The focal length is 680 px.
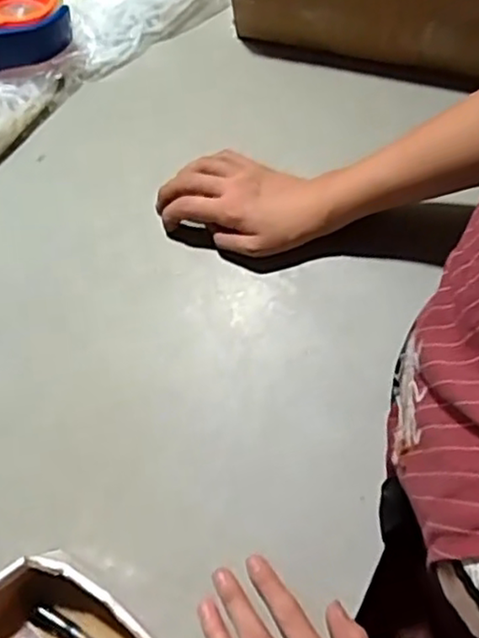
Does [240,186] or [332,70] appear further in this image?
[332,70]

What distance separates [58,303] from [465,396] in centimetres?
44.5

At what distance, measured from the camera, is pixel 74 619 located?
0.557 m

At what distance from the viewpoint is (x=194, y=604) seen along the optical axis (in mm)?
554

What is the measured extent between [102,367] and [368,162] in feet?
0.986

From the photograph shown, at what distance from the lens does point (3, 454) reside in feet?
1.998

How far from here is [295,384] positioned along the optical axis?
608mm

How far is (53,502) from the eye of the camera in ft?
1.944

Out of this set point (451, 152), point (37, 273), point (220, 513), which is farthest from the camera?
point (37, 273)

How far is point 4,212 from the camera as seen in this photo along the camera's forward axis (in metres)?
0.680

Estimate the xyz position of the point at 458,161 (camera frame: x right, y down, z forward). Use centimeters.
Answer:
(17.3, -12.4, 51.4)

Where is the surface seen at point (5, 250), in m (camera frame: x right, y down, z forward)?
(-0.225, -0.068, 0.664)

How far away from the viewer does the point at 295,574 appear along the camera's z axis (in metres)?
0.551

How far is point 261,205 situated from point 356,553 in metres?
0.299

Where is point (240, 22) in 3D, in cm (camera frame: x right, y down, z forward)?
(0.1, -31.3, 68.7)

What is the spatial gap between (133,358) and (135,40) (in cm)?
36.0

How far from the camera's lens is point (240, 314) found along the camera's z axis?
24.53 inches

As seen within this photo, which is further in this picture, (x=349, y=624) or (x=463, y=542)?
(x=349, y=624)

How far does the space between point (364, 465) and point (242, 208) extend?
24.5 cm

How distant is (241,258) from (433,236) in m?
0.182

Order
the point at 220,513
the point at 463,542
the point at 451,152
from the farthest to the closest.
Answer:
the point at 220,513 → the point at 451,152 → the point at 463,542

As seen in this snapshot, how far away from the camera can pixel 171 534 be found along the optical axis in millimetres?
577

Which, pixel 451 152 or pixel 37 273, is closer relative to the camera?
pixel 451 152
